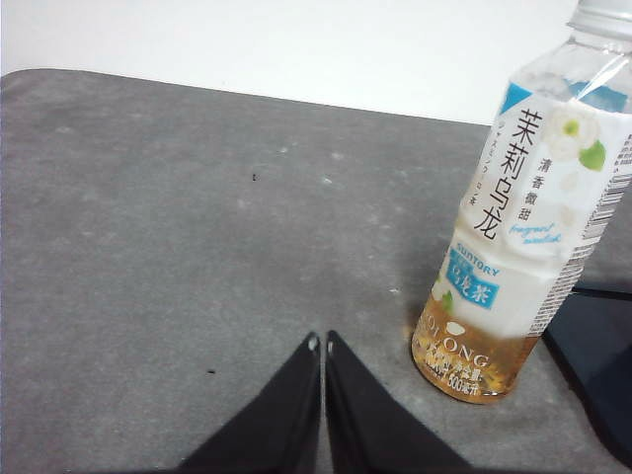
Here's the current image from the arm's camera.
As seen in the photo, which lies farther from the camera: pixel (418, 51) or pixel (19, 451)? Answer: pixel (418, 51)
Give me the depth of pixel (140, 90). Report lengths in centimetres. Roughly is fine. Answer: 64
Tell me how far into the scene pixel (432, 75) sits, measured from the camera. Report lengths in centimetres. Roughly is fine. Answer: 69
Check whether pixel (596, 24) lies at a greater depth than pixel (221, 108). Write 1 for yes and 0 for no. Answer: 0
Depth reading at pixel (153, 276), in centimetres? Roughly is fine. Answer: 31
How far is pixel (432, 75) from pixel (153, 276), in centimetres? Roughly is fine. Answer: 55
